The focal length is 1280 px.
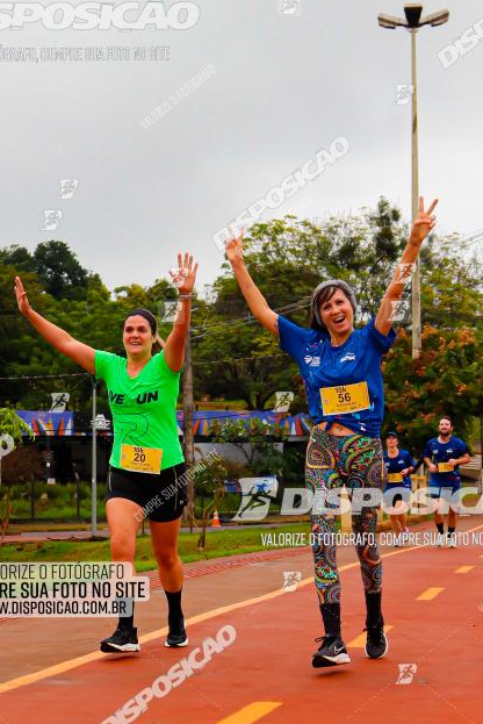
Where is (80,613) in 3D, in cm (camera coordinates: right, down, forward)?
(-130, 202, 1031)

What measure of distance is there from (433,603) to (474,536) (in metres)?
12.6

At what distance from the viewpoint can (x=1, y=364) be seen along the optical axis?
7003 cm

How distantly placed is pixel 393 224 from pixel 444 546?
3978 centimetres

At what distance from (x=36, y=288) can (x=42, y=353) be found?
5407mm

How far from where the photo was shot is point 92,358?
27.0ft

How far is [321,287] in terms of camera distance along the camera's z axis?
7531mm

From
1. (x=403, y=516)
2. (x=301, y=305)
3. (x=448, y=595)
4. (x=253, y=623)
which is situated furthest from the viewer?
(x=301, y=305)

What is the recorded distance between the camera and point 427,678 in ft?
22.6

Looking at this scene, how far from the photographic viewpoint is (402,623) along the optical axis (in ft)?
30.7

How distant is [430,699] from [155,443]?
2.47 metres

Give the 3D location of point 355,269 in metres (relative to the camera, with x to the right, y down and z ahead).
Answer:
(5.07, -4.12, 56.69)

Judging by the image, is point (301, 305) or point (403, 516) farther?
point (301, 305)

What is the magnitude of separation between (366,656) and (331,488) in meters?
1.12

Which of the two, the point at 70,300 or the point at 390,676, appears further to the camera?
the point at 70,300

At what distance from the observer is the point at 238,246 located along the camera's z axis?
7910mm

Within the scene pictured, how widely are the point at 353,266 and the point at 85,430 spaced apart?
15.0m

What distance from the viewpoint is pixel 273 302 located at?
180ft

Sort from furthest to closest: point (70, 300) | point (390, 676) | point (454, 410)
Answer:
point (70, 300), point (454, 410), point (390, 676)

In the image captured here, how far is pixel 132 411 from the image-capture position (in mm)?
7944

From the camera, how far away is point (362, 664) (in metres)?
7.42

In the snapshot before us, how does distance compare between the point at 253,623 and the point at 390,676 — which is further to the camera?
the point at 253,623

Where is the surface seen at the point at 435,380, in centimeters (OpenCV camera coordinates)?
(628, 60, 4137)
